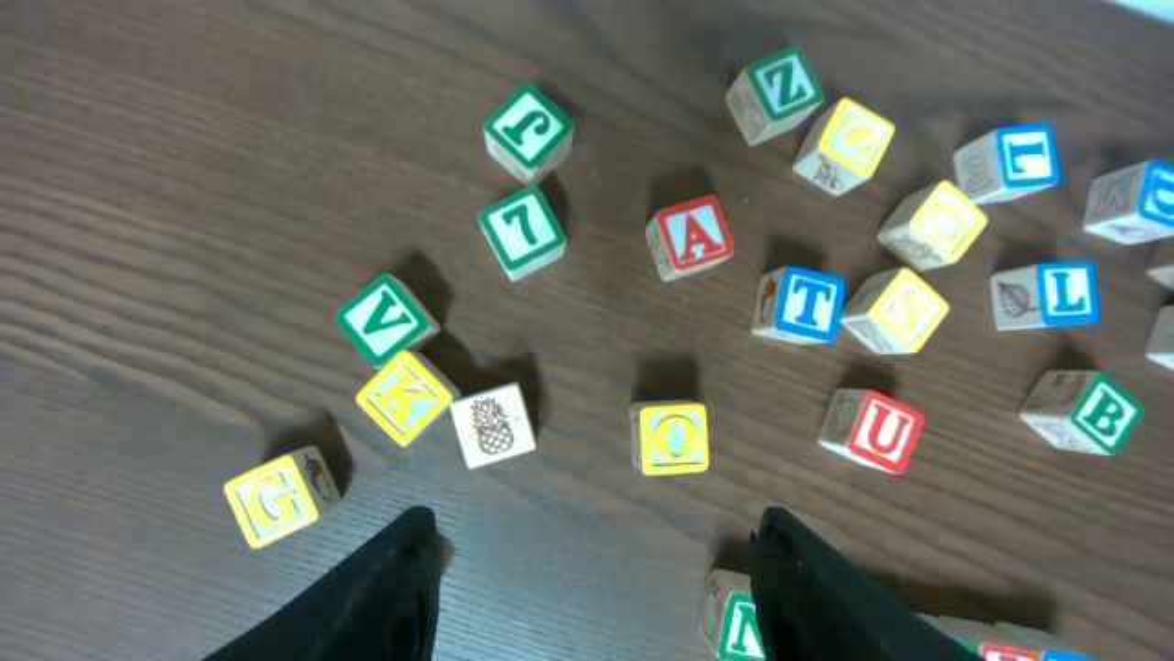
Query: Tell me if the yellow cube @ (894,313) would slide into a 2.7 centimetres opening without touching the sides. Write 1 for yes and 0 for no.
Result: 0
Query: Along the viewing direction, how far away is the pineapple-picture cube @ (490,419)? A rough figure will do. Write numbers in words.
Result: Twenty-six centimetres.
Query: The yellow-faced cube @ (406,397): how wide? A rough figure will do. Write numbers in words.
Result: Three centimetres.
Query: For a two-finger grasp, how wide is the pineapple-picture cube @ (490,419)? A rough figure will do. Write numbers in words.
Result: Three centimetres.
